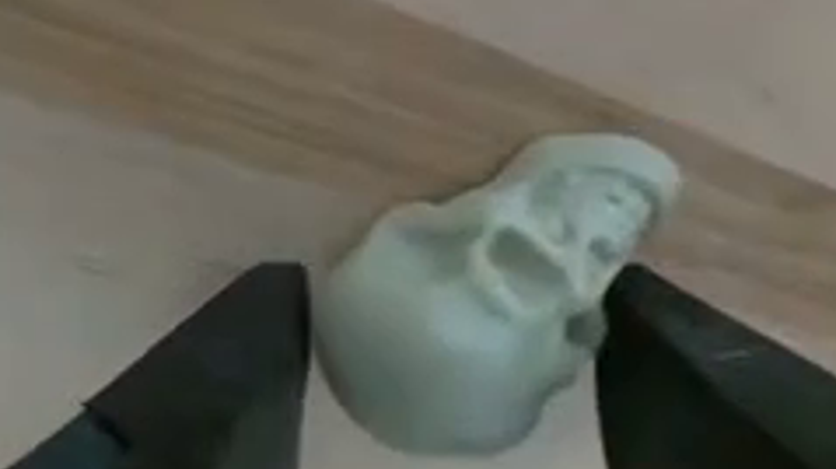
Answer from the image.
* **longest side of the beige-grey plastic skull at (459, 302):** 33 mm
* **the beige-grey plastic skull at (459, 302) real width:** 20 mm
